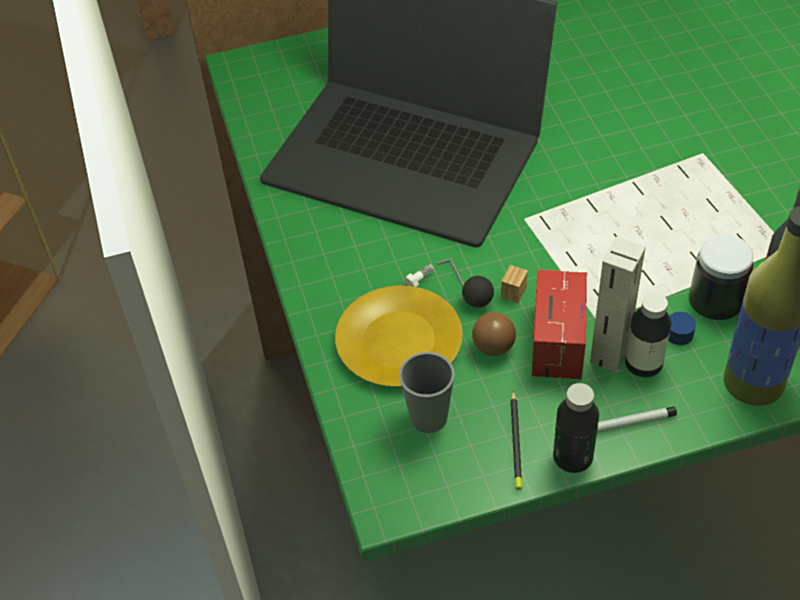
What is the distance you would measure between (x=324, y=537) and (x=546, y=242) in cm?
92.0

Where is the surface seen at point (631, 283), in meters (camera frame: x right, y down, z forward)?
(0.271, -0.019, 1.421)

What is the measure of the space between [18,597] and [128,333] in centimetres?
64.2

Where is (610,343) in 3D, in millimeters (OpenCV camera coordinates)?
(262, 54, 1514)

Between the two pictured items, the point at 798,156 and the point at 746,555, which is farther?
the point at 746,555

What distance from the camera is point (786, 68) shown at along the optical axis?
190.9 centimetres

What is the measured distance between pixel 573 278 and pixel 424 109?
450 mm

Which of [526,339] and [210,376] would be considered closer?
[526,339]

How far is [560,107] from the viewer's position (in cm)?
187.6

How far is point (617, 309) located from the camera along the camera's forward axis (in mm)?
1460

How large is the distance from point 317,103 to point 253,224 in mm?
481

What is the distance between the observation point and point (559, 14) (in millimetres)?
2022

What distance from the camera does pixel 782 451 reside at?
95.68 inches

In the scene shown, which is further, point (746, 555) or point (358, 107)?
point (746, 555)

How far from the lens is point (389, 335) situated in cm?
160.2

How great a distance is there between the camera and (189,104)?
3.184 m

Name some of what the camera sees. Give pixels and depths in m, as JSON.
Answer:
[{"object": "block", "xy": [514, 284], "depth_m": 1.608}, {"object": "pencil", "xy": [516, 442], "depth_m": 1.483}]

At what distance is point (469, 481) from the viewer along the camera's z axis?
1.460 meters
